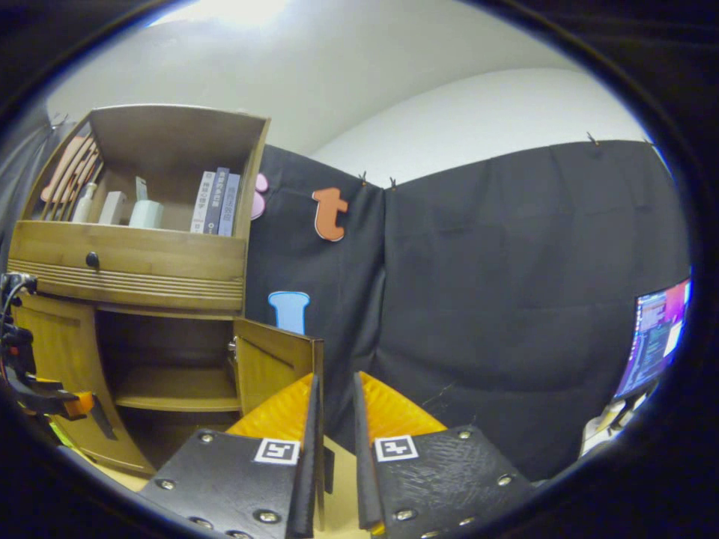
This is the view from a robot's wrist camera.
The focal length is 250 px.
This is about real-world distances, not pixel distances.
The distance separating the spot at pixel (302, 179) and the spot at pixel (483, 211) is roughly ninety-three centimetres.
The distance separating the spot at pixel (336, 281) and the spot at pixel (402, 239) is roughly thirty-nine centimetres.
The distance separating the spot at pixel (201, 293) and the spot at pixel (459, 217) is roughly one hundred centimetres.
